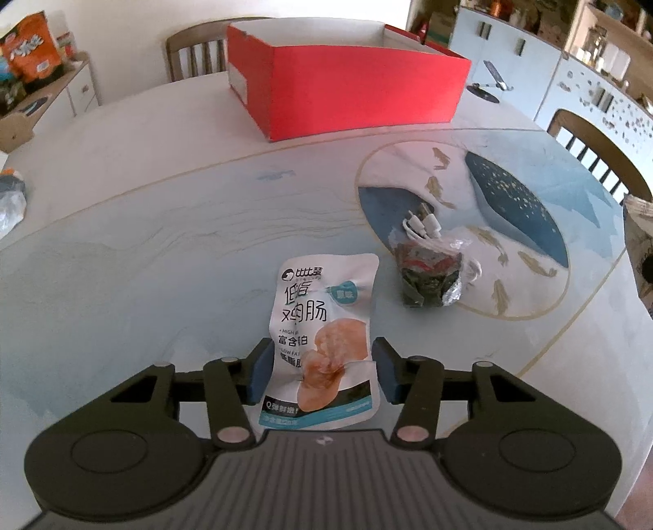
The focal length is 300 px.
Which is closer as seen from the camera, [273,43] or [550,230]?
[550,230]

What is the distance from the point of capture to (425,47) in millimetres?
358

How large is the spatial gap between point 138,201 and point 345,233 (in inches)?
7.54

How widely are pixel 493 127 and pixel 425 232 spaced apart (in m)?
0.35

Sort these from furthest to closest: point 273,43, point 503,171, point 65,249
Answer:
point 273,43 → point 503,171 → point 65,249

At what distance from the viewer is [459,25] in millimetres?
1735

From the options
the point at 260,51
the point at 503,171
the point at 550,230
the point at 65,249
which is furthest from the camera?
the point at 503,171

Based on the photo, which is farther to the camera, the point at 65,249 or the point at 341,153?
the point at 341,153

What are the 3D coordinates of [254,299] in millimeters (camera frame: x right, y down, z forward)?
(-45, 18, 196)

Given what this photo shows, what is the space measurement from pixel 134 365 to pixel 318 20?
1.679ft

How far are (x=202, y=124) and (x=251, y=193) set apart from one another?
0.520ft

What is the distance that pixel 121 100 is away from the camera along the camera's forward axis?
38.4 centimetres

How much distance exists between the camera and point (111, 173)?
26.4 cm

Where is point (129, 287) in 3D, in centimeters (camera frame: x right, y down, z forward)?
(-14.0, 1.1, 19.0)

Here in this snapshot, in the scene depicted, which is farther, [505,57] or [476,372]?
[505,57]

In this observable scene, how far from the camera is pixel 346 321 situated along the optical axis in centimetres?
15.9

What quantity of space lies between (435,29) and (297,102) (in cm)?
283.2

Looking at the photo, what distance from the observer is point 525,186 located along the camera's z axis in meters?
0.32

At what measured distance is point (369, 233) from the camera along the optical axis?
9.41 inches

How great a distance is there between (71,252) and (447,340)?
1.023ft

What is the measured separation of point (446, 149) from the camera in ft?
1.11

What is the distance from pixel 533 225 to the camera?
276 mm

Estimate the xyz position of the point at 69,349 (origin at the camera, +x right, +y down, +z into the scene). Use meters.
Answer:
(-0.180, 0.055, 0.155)
